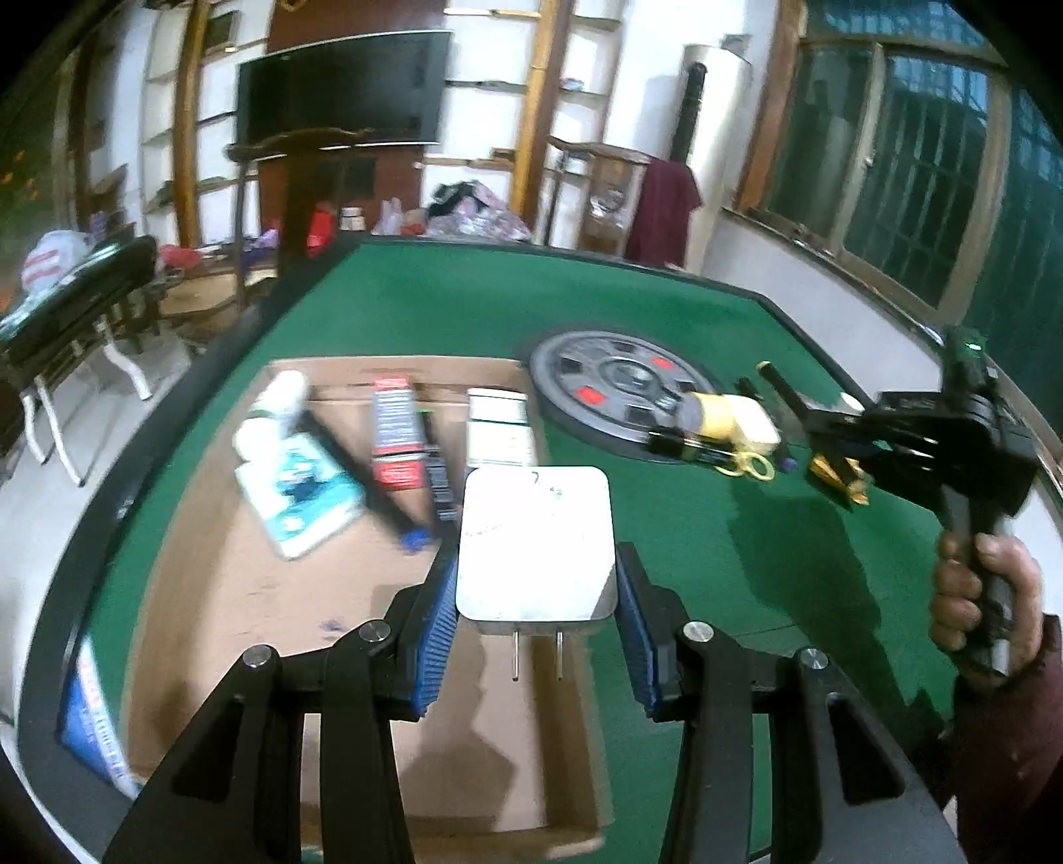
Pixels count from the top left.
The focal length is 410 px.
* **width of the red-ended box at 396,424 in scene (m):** 0.030
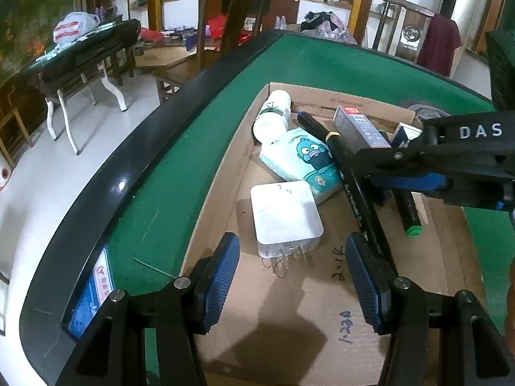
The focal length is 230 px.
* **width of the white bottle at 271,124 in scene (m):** 0.031
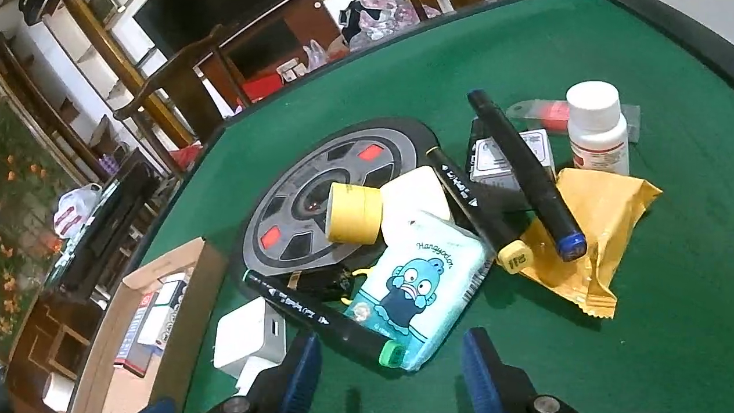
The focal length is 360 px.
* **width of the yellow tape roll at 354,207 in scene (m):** 0.034
